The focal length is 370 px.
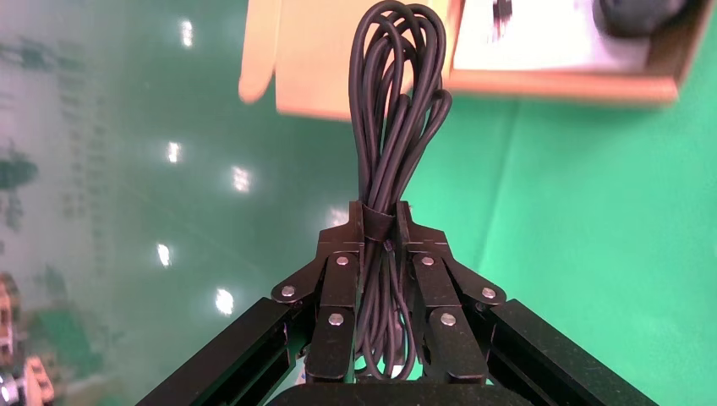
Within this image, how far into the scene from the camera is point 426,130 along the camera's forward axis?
154 mm

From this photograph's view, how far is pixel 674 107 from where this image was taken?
0.799 feet

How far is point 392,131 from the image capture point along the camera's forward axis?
149 mm

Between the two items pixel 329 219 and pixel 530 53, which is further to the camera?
pixel 329 219

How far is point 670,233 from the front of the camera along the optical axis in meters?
0.25

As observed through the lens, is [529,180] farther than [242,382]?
Yes

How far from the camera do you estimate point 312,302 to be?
0.11 m

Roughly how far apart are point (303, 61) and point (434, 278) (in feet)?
1.10

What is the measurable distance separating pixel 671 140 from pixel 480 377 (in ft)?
0.86

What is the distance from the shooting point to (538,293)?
0.30 meters

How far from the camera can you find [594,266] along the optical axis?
0.28m

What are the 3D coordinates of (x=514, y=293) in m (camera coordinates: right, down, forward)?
(0.133, 0.073, 0.314)

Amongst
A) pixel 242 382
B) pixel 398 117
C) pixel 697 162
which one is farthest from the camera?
pixel 697 162

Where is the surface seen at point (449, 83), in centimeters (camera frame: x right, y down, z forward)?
(7.9, -10.9, 32.1)

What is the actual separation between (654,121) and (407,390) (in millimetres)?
281

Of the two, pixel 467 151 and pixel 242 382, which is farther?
pixel 467 151

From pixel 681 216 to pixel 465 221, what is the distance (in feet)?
0.49

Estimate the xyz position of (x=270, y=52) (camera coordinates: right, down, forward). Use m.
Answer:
(-0.100, -0.175, 0.412)

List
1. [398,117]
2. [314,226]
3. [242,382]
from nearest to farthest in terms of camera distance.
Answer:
[242,382] < [398,117] < [314,226]

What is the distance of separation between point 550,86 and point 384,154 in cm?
19.4

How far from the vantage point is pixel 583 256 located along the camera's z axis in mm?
283

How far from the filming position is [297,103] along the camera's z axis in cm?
39.5

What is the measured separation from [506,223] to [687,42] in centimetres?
16.7
